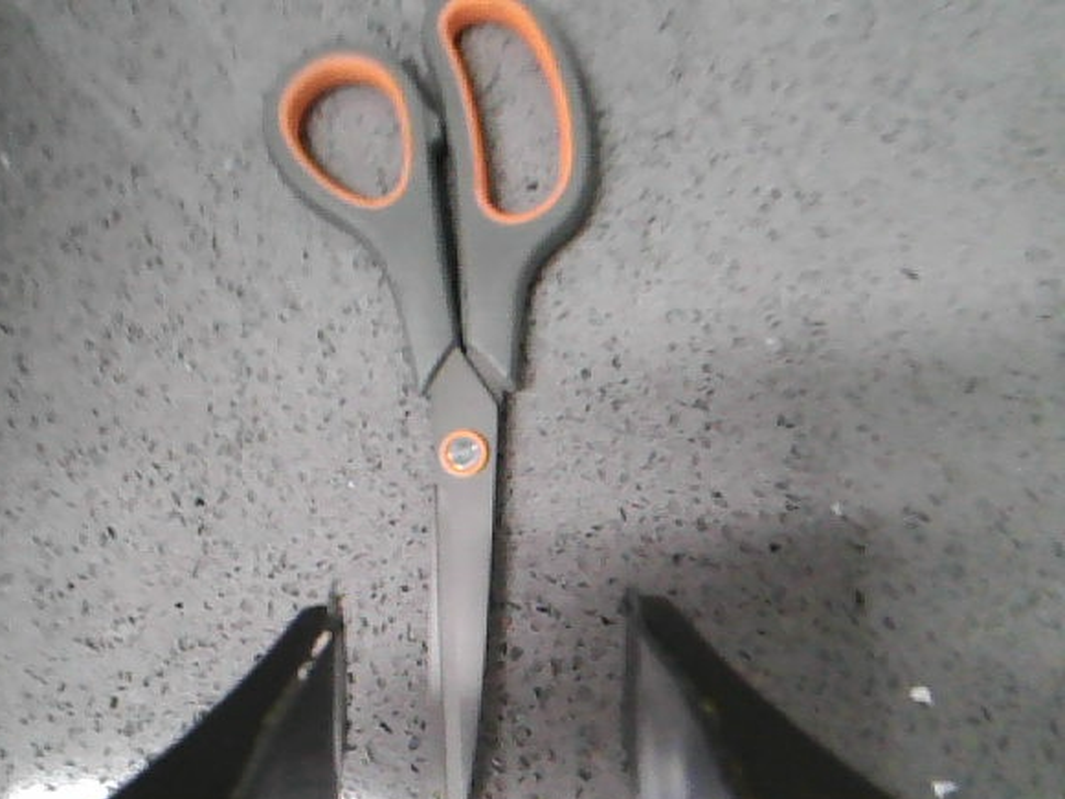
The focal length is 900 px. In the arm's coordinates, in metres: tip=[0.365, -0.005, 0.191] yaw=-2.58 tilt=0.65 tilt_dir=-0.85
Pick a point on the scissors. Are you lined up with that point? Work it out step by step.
Scissors: at (463, 326)
Where the gripper would land if lowered straight down: (536, 669)
Error right in the picture ≈ -0.011 m
Error up in the picture ≈ 0.077 m
Picture right, in the arm's axes = (cos(yaw), sin(yaw)) = (cos(-2.58), sin(-2.58)) = (-0.846, -0.533)
Picture up, in the arm's axes = (-sin(yaw), cos(yaw)) = (0.533, -0.846)
Move = error right × picture right + error up × picture up = -0.011 × (-0.846, -0.533) + 0.077 × (0.533, -0.846) = (0.050, -0.059) m
Target = tip + move = (0.365, -0.005) + (0.050, -0.059) = (0.415, -0.064) m
Length of the move = √(0.050² + (-0.059)²) = 0.077 m
Lined up (within 0.02 m)? 0.077 ≥ 0.02, so no
